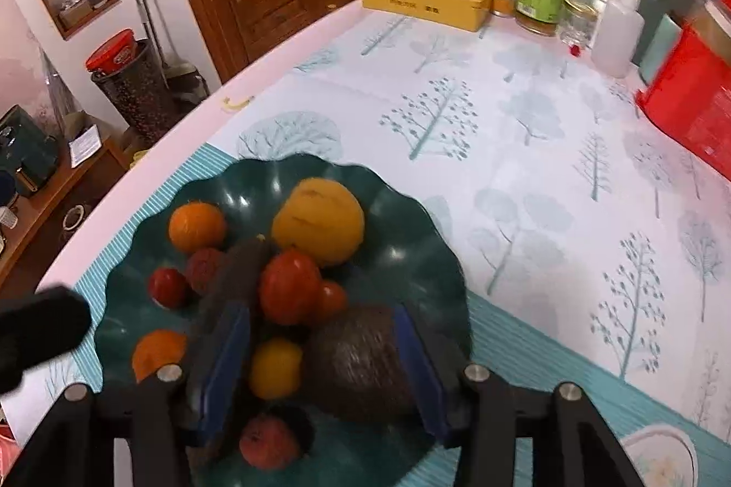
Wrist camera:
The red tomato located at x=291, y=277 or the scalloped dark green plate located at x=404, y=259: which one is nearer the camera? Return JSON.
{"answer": "red tomato"}
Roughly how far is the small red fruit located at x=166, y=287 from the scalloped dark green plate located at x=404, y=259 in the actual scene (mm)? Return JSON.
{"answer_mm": 153}
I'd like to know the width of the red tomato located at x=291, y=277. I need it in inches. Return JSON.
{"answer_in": 1.1}
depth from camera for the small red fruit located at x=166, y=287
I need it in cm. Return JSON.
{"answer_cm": 20.0}
